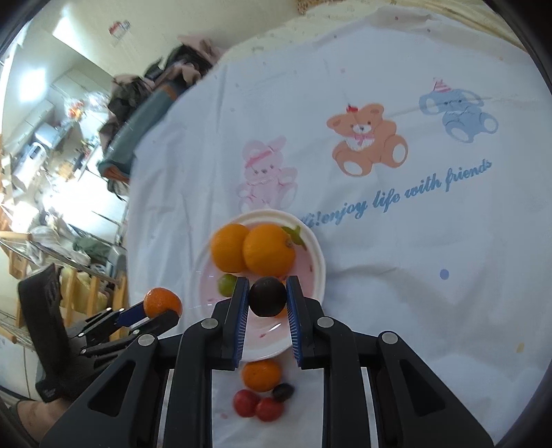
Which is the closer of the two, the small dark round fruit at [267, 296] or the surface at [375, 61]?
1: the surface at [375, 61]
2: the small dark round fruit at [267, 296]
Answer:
2
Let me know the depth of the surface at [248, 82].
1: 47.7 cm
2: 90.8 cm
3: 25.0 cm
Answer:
1
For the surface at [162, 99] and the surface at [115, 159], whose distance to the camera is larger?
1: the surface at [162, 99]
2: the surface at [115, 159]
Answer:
1
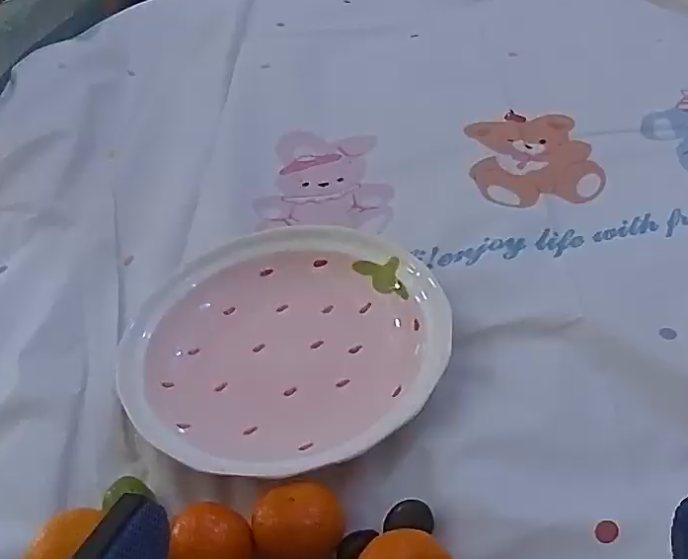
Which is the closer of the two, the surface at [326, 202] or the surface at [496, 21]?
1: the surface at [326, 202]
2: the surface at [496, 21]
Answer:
1
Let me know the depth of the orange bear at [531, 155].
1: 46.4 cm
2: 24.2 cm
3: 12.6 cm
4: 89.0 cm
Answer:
1
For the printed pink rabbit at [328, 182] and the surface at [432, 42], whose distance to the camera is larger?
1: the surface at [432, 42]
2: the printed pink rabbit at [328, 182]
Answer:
1
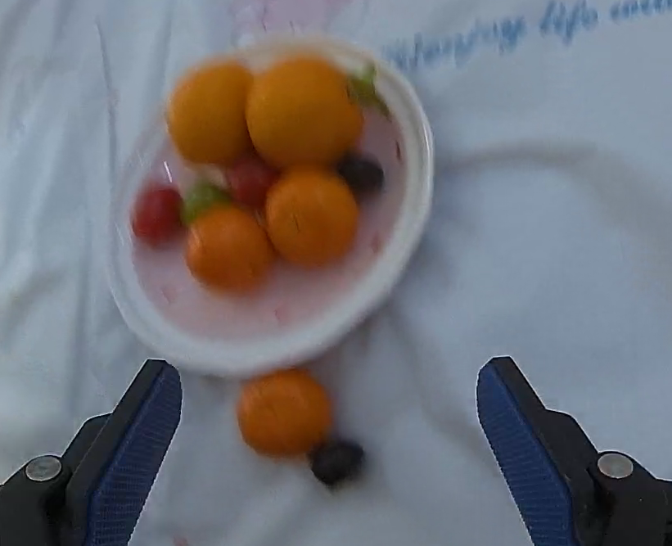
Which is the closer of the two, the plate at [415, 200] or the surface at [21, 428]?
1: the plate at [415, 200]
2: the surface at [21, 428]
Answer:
1
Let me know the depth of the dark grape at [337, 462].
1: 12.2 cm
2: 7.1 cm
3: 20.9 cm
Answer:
3
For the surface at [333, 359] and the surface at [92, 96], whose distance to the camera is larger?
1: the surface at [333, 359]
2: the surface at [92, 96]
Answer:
2
